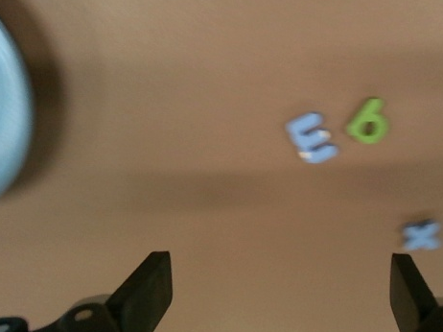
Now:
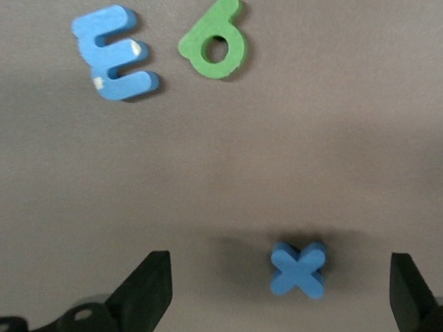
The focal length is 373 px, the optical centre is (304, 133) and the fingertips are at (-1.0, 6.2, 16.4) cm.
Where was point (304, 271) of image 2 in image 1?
[427, 235]
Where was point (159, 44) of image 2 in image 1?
[336, 128]
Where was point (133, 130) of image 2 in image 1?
[327, 176]
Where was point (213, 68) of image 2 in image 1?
[368, 138]
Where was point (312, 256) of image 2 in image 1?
[430, 228]
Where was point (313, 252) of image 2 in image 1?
[432, 225]
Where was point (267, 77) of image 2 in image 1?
[397, 137]
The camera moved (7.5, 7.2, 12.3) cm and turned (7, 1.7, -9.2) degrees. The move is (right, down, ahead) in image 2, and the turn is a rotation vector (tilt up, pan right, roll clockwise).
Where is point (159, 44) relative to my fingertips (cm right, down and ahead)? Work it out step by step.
Same point in image 1: (336, 128)
Lens distortion: small
With the camera's turn undone = (336, 128) rotated by (-7, -1.7, 9.2) degrees = (322, 178)
Shift in x = 322 − 159 = 163 px
Pixels from centre = 322 − 304 = 18 px
Depth = (focal length × move right − pixels from centre × move ahead) ÷ shift = (373 × 7.5 − 18 × 12.3) ÷ 163 = (2797.5 − 221.4) ÷ 163 = 2576.1 ÷ 163 = 15.8 cm
Right of the camera = (x − centre x) × depth ÷ focal length = (159 − 304) × 15.8 ÷ 373 = -6.1 cm
Down from the camera = (y − centre y) × depth ÷ focal length = (44 − 133) × 15.8 ÷ 373 = -3.8 cm
From the fingertips = (right, down, depth) − fingertips = (-6.1, -3.8, 15.8) − (-1.0, 6.2, 16.4) = (-5.1, -10.0, -0.6) cm
Between the fingers? no
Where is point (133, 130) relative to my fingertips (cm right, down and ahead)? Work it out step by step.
Same point in image 1: (327, 176)
Lens distortion: small
With the camera's turn undone = (327, 176) rotated by (-7, -1.7, 9.2) degrees = (305, 225)
Shift in x = 305 − 133 = 172 px
Pixels from centre = 305 − 304 = 1 px
Depth = (focal length × move right − pixels from centre × move ahead) ÷ shift = (373 × 7.5 − 1 × 12.3) ÷ 172 = (2797.5 − 12.3) ÷ 172 = 2785.2 ÷ 172 = 16.2 cm
Right of the camera = (x − centre x) × depth ÷ focal length = (133 − 304) × 16.2 ÷ 373 = -7.4 cm
Down from the camera = (y − centre y) × depth ÷ focal length = (130 − 133) × 16.2 ÷ 373 = -0.1 cm
From the fingertips = (right, down, depth) − fingertips = (-7.4, -0.1, 16.2) − (-1.0, 6.2, 16.4) = (-6.4, -6.3, -0.2) cm
Between the fingers? no
